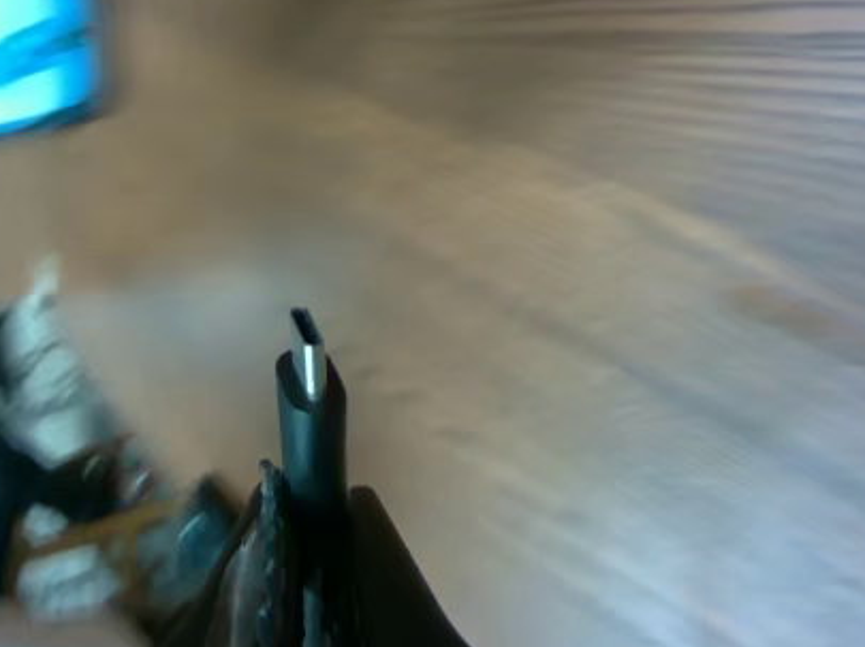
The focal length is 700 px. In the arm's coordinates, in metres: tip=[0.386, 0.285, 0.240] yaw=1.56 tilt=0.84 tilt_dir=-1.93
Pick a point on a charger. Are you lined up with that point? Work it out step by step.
Charger: at (315, 428)
Spot straight below the gripper: (808, 282)
Error right in the image ≈ 0.005 m (measured parallel to the ground, though from here the point appears left of the landing spot)
Error up in the image ≈ 0.017 m (measured parallel to the ground, though from here the point appears below the landing spot)
Image right, in the arm's axes = (cos(yaw), sin(yaw)) = (cos(1.56), sin(1.56)) = (0.011, 1.000)
Image up, in the arm's axes = (-sin(yaw), cos(yaw)) = (-1.000, 0.011)
Move = error right · image right + error up · image up = 0.005 · (0.011, 1.000) + 0.017 · (-1.000, 0.011) = (-0.017, 0.005) m
New position = tip + move = (0.386, 0.285) + (-0.017, 0.005) = (0.369, 0.290) m
Length of the move = √((-0.017)² + 0.005²) = 0.018 m
Lined up (within 0.02 m)? 0.018 < 0.02, so yes
